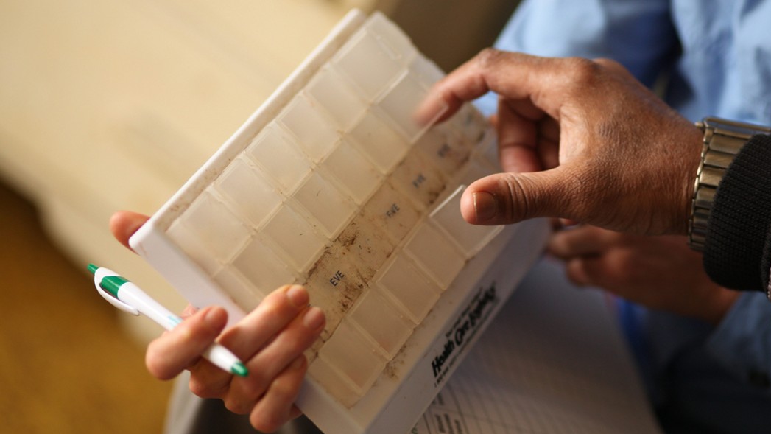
Query: Looking at this photo, what's the depth of the white and green pen (cm)? Just the number.
Result: 48.4
